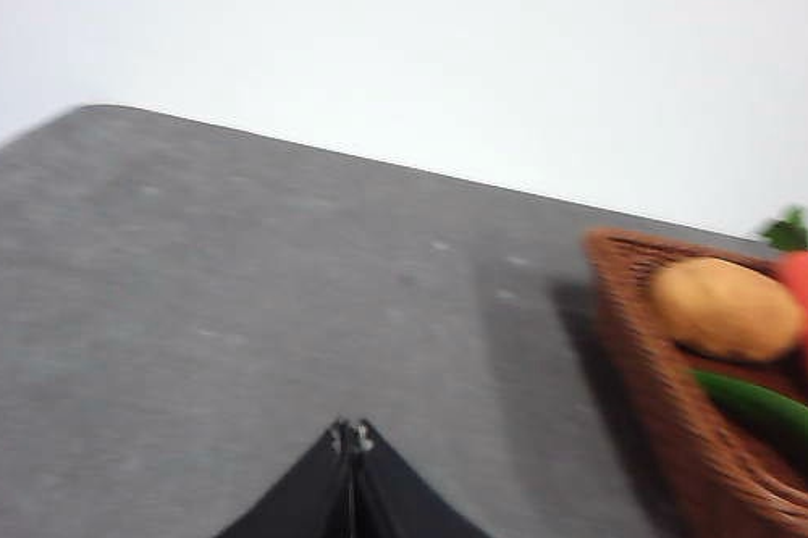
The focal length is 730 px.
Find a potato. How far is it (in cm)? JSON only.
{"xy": [718, 307], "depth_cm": 45.8}
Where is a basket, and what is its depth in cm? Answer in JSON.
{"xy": [768, 533], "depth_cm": 28.4}
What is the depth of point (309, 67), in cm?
71.4
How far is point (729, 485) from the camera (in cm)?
28.4
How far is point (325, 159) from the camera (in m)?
0.727
